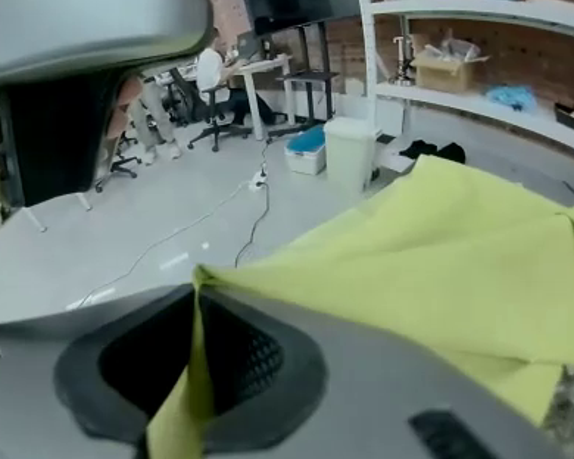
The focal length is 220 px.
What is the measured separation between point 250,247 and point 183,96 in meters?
1.670

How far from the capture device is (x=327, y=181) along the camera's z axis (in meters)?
1.544

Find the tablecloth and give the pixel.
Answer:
[477, 262]

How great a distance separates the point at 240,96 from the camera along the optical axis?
1940mm

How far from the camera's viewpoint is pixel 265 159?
1.819 m

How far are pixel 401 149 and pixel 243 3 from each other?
7.735ft

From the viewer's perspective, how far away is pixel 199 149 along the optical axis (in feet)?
6.956

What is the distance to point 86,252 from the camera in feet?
3.602

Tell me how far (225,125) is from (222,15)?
1647 mm

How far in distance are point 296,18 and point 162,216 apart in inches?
70.05

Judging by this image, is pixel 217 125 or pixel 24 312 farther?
pixel 217 125

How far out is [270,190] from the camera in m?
1.519

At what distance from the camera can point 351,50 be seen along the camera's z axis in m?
1.563

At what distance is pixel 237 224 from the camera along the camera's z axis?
4.278ft

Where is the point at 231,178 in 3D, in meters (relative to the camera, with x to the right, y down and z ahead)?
(-0.414, -0.388, 1.661)

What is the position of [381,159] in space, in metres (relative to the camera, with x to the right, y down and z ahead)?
(0.600, -0.400, 1.378)

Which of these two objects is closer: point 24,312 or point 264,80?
point 24,312

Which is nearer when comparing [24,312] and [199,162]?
[24,312]
